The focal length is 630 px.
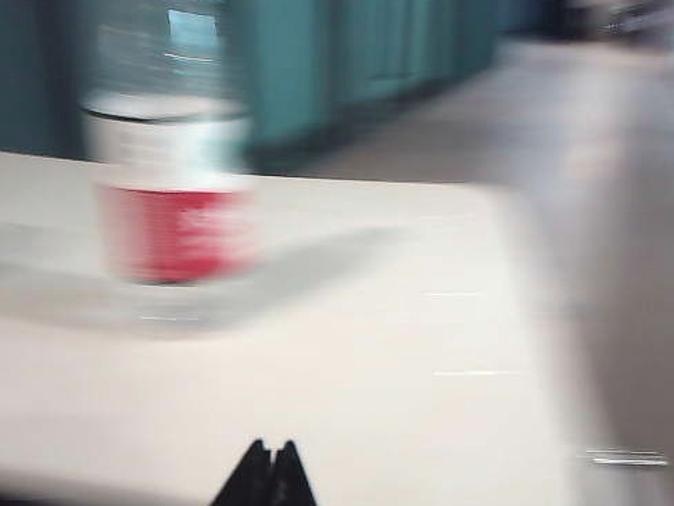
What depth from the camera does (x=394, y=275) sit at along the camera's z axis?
452 mm

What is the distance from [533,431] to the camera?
297 millimetres

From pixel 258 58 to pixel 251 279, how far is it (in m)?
2.626

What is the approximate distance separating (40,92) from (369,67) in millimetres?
2533

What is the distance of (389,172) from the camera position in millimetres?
3328

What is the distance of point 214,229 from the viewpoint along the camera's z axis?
0.346 meters

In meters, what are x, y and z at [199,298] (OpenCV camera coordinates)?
(-0.077, 0.026, 0.355)

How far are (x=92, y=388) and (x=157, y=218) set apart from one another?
0.298 ft

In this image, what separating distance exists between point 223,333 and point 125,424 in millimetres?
88

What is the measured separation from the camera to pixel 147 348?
353mm

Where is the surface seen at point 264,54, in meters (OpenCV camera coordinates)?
(-0.342, -0.932, 2.924)

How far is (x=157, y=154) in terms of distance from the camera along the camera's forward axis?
1.036 feet

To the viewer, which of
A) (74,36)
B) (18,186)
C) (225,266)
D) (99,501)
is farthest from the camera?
(74,36)

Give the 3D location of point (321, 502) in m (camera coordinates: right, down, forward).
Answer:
(-0.006, 0.098, 0.255)

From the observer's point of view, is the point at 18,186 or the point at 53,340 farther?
the point at 18,186

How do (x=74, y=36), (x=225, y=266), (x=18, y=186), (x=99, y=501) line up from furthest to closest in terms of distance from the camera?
(x=74, y=36) → (x=18, y=186) → (x=225, y=266) → (x=99, y=501)

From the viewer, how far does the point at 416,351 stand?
14.11 inches

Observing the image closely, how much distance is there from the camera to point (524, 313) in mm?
403

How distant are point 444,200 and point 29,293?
1.232 ft

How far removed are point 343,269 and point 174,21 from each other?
215 millimetres

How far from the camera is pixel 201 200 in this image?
1.095ft

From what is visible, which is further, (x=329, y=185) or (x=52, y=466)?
(x=329, y=185)

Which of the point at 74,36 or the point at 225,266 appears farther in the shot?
the point at 74,36
